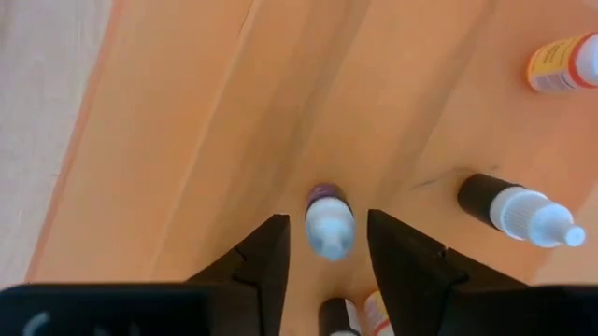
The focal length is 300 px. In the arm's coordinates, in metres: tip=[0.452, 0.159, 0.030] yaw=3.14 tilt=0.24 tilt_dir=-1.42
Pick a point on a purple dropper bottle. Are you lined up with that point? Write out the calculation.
Purple dropper bottle: pixel (328, 217)
Spot straight below the gripper: (330, 220)
Error right in the image ≈ -0.001 m
Error up in the image ≈ 0.005 m
Image right, in the arm's axes = (cos(yaw), sin(yaw)) = (cos(3.14), sin(3.14)) = (-1.000, 0.002)
Image up, in the arm's axes = (-sin(yaw), cos(yaw)) = (-0.002, -1.000)
Move = error right * image right + error up * image up = -0.001 * (-1.000, 0.002) + 0.005 * (-0.002, -1.000) = (0.001, -0.005) m
New position = tip + move = (0.452, 0.159) + (0.001, -0.005) = (0.453, 0.154) m
Length of the move = sqrt(0.001^2 + (-0.005)^2) = 0.005 m
Lined up (within 0.02 m)? 0.005 < 0.02, so yes
